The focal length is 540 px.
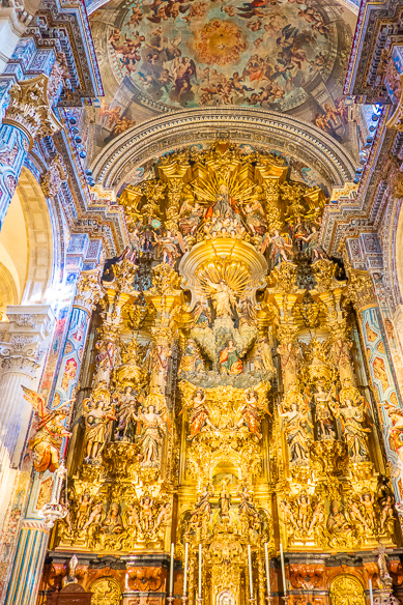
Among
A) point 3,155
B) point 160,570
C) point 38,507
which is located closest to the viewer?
point 3,155

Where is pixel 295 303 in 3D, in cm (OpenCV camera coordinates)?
(244, 1, 1391)

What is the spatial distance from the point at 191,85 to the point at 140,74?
4.95ft

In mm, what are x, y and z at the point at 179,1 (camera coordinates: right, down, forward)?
(-534, -7371, 12977)

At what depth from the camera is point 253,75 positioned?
14573mm

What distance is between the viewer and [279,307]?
1392 centimetres

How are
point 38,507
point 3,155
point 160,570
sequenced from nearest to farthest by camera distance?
point 3,155
point 38,507
point 160,570

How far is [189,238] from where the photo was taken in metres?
15.5

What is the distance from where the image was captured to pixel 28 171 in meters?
10.1

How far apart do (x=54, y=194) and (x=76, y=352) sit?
3224 millimetres

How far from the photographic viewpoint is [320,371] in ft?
41.3

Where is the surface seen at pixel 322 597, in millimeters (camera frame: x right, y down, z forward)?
(2284, 5538, 10307)

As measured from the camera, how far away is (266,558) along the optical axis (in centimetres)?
1052

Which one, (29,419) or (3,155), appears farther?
(29,419)

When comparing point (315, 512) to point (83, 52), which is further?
point (315, 512)

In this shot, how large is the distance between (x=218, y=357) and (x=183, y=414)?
166cm

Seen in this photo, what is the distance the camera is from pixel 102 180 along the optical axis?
13562mm

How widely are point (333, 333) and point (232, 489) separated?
13.9 ft

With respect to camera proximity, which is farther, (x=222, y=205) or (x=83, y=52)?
(x=222, y=205)

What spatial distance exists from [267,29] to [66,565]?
13044 mm

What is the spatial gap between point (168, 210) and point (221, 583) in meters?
9.67

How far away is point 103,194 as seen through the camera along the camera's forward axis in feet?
43.3

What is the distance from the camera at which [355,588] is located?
10.4m
